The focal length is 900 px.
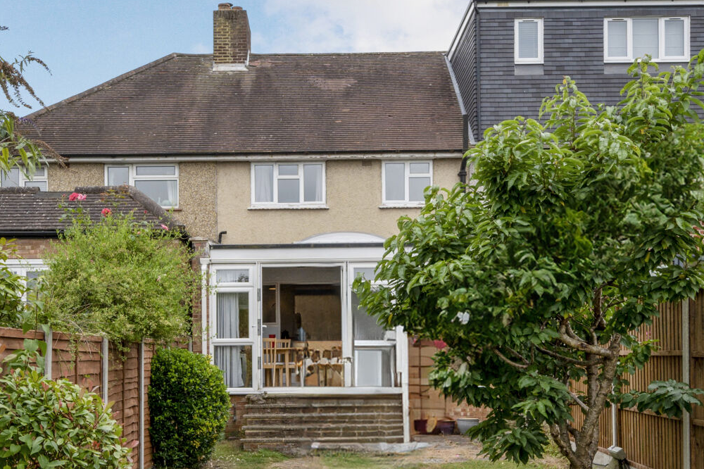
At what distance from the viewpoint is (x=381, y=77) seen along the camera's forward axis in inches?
1006

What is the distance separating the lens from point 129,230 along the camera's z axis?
506 inches

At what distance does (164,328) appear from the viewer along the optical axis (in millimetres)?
12138

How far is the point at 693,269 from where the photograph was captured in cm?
799

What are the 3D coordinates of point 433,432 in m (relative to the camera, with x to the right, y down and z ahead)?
(1.58, 3.86, 17.56)

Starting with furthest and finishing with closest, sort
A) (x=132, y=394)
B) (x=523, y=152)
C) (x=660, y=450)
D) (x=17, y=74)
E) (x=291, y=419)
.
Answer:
(x=291, y=419), (x=132, y=394), (x=660, y=450), (x=523, y=152), (x=17, y=74)

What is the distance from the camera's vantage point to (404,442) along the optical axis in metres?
16.1

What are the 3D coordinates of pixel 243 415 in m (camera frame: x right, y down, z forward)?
(-2.04, 3.42, 16.89)

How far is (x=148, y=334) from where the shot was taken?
12.2 meters

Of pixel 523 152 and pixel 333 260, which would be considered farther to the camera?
pixel 333 260

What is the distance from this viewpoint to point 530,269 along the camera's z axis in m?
7.74

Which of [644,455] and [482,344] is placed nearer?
[482,344]

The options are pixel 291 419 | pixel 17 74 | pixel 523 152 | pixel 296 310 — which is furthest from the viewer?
pixel 296 310

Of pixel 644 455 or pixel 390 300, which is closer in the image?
pixel 390 300

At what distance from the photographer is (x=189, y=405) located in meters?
13.4

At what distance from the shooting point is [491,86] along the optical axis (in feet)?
73.7

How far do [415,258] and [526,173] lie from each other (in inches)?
51.5

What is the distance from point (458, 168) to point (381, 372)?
6492 mm

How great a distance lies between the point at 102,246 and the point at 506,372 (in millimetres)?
6047

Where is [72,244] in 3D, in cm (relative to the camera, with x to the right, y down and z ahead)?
(-382, 13, 1217)

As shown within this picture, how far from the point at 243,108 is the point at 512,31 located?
7.08 metres

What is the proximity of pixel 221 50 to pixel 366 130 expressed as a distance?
5.56m

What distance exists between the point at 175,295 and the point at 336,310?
38.4 feet
